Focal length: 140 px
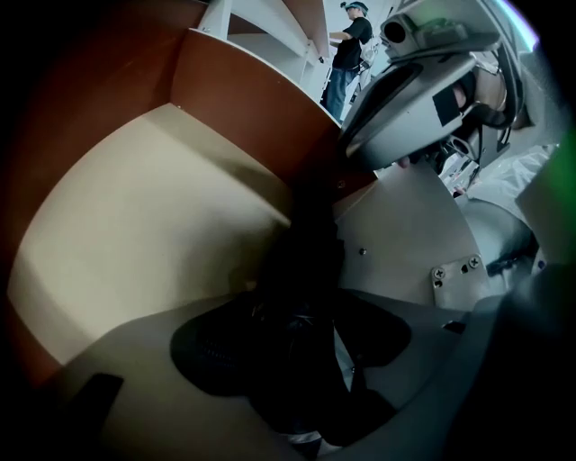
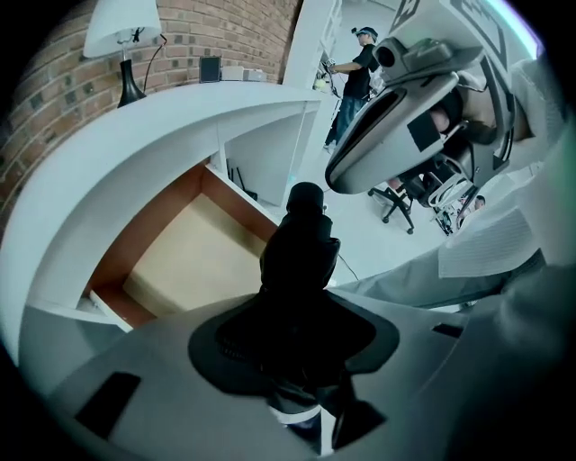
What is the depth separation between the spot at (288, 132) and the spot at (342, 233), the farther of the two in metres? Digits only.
0.530

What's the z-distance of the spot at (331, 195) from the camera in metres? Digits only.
1.330

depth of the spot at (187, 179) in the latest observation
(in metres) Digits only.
0.226

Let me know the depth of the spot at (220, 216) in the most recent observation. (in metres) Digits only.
0.305

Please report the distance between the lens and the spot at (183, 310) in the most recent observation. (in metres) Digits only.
0.200

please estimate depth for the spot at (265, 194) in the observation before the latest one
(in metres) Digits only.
0.165

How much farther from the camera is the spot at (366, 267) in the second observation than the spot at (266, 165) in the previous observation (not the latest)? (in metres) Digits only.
0.879

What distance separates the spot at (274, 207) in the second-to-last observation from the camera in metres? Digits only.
0.167

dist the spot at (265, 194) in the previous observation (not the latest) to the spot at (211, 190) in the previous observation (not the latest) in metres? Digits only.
0.066

